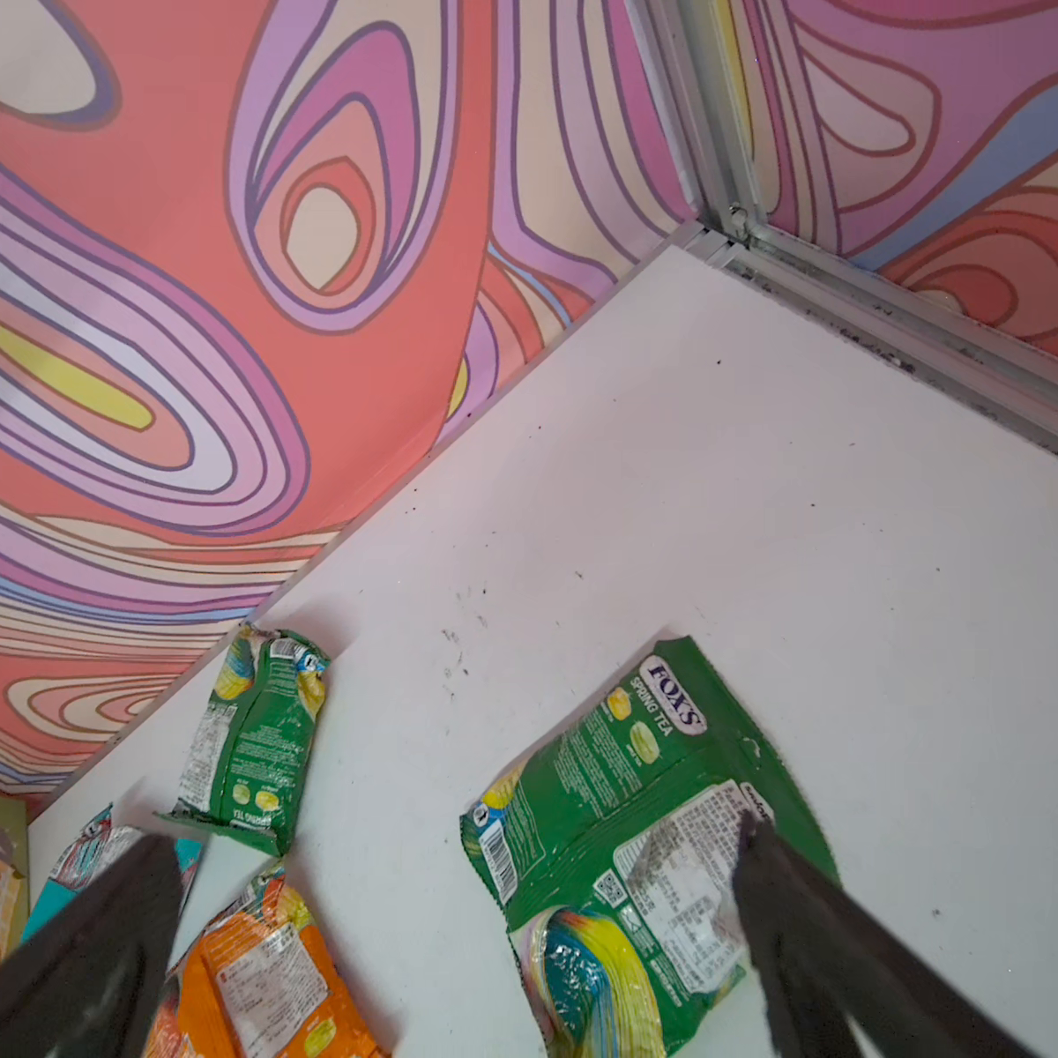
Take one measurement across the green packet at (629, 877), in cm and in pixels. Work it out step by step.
Real size ≈ 15.5 cm
Edge pixels: (521, 971), (776, 753)
Size in the image = √((776 - 521)² + (971 - 753)²) = 335 px
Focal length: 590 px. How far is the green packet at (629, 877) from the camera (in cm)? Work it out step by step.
Depth = focal length · real size / size in the image = 590 · 15.5 / 335 = 27.3 cm
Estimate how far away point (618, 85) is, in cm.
42.6
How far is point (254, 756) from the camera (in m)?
0.431
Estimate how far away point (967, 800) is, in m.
0.238
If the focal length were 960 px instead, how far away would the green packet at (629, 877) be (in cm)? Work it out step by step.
Depth = focal length · real size / size in the image = 960 · 15.5 / 335 = 44.4 cm
